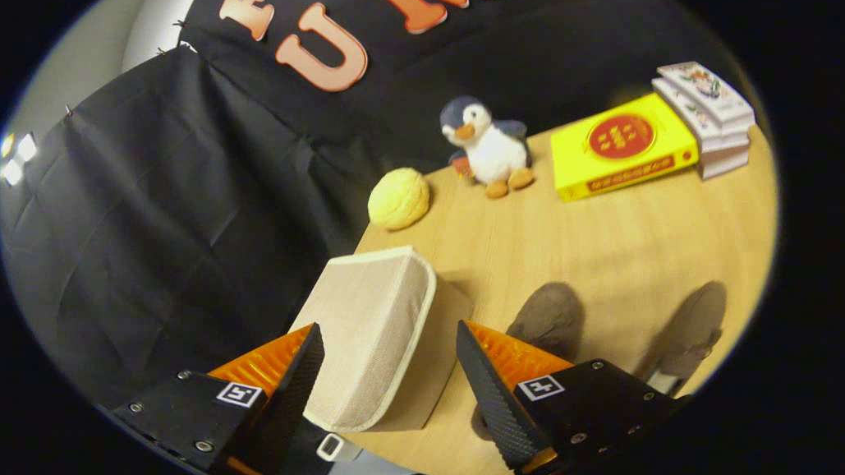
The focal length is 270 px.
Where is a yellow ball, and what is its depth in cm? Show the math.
Pixel: (399, 198)
Endpoints: (369, 199), (430, 199)
Size in the image = 430 − 369 = 61 px
Real size ≈ 14.9 cm
Distance = focal length × real size ÷ size in the image = 270 × 14.9 ÷ 61 = 66.0 cm
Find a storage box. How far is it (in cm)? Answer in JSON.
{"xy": [368, 338], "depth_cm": 25.4}
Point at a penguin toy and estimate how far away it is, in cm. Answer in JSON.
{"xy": [489, 145], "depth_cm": 48.7}
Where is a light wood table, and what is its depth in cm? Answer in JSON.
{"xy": [594, 255], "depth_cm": 30.0}
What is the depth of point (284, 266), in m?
0.954
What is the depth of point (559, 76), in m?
0.471
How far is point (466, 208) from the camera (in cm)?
57.9
